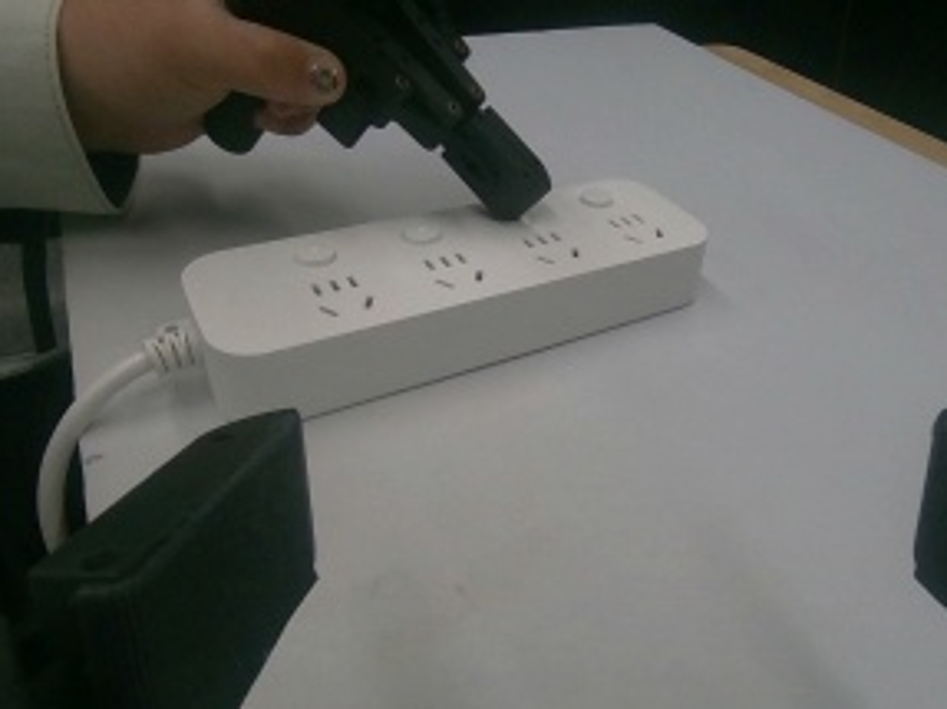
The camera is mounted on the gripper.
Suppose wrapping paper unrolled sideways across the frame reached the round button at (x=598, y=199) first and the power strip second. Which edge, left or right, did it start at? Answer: right
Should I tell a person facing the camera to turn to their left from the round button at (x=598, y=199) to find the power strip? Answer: no
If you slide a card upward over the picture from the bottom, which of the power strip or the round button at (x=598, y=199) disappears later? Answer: the round button
